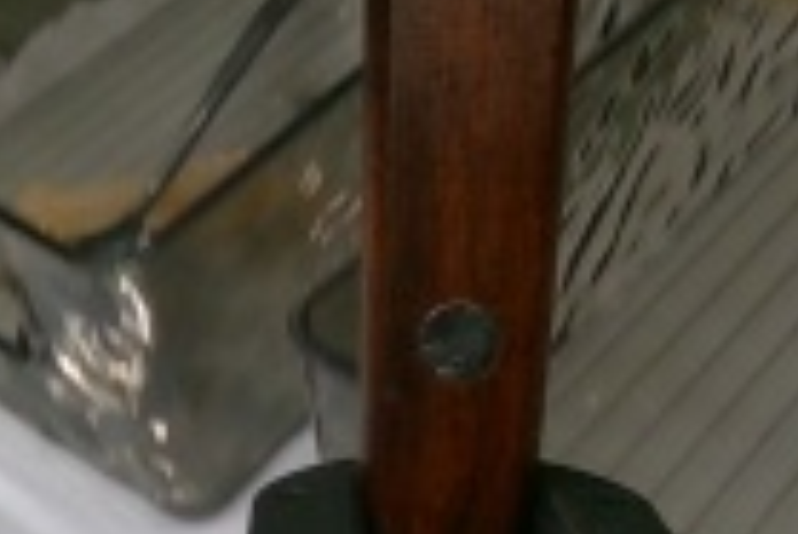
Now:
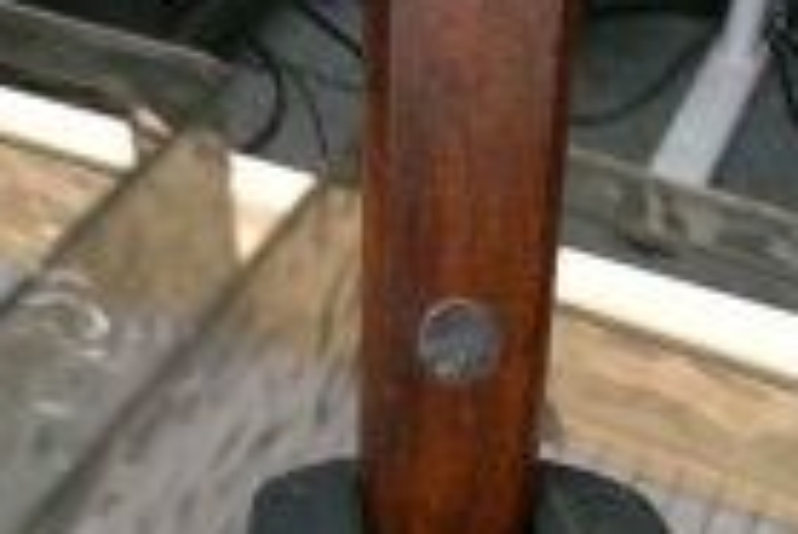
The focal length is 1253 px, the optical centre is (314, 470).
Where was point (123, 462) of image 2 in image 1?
out of view
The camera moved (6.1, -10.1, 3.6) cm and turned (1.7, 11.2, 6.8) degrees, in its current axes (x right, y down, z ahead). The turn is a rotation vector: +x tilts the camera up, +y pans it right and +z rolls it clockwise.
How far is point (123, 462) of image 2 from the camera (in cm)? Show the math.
Match in image 1: out of view, so can't triangulate
Estimated depth ≈ 23.9 cm
